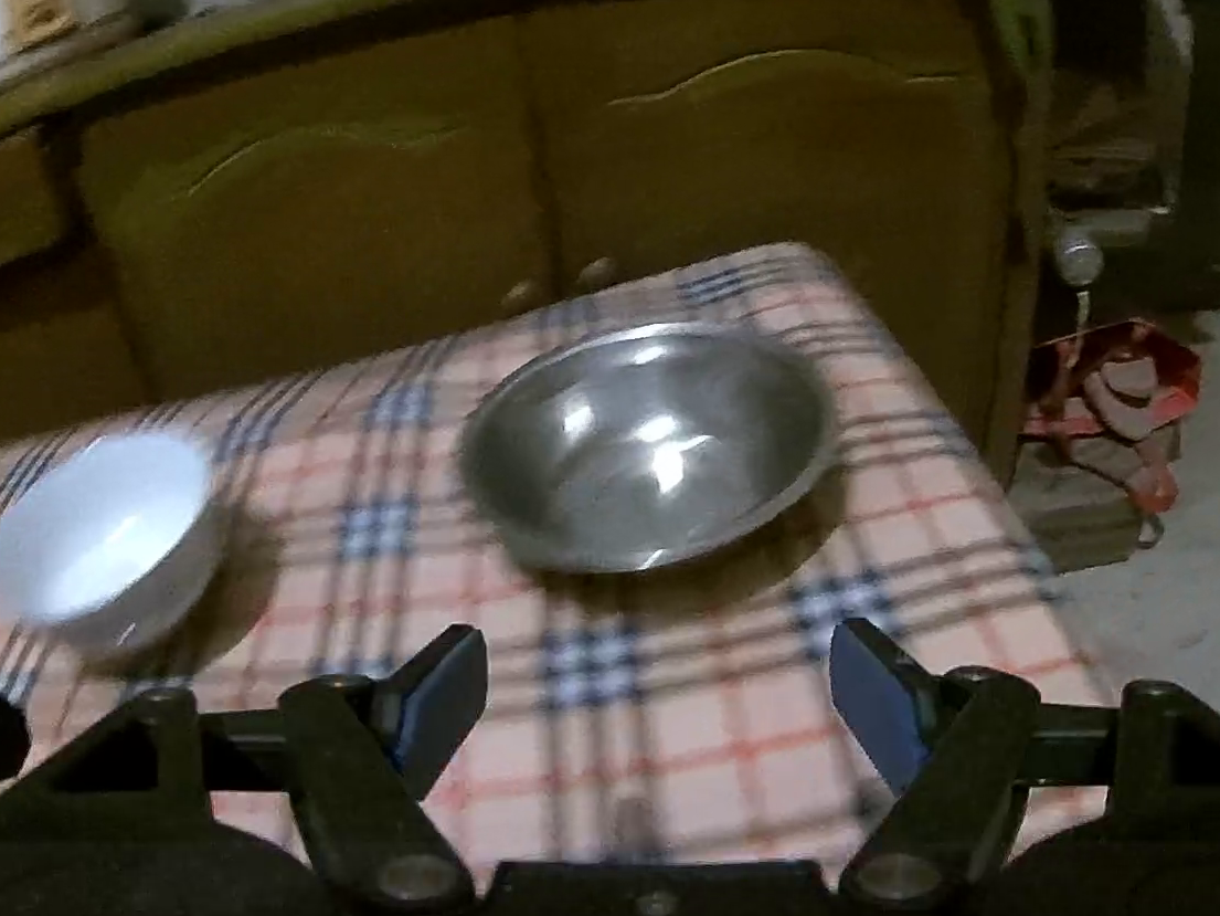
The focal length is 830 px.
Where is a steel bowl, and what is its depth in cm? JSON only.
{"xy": [649, 445], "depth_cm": 40.3}
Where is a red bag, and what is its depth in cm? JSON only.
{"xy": [1110, 391], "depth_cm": 89.5}
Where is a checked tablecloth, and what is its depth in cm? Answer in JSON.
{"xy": [653, 727], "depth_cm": 28.4}
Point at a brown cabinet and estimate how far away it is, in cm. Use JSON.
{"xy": [488, 164], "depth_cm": 56.8}
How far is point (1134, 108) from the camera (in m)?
0.735
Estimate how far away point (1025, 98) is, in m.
0.568
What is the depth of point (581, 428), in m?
0.406
